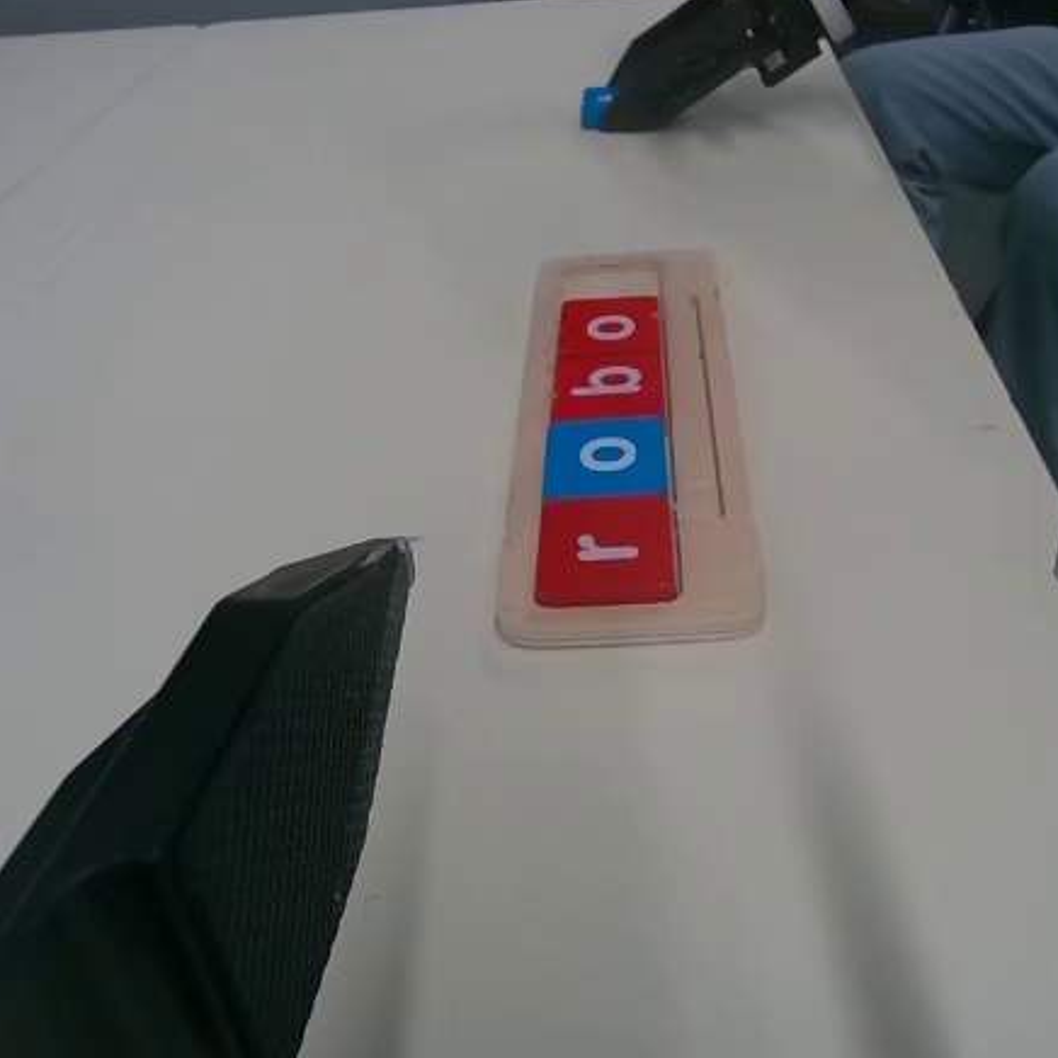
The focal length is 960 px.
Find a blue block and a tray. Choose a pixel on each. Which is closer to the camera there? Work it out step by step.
Blue block: pixel (598, 110), depth ~ 40.4 cm
Tray: pixel (721, 450), depth ~ 24.2 cm
Depths: 24.2 < 40.4
Closer: tray
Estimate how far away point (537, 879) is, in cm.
16.3
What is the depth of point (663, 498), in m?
0.23
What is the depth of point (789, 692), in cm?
19.0
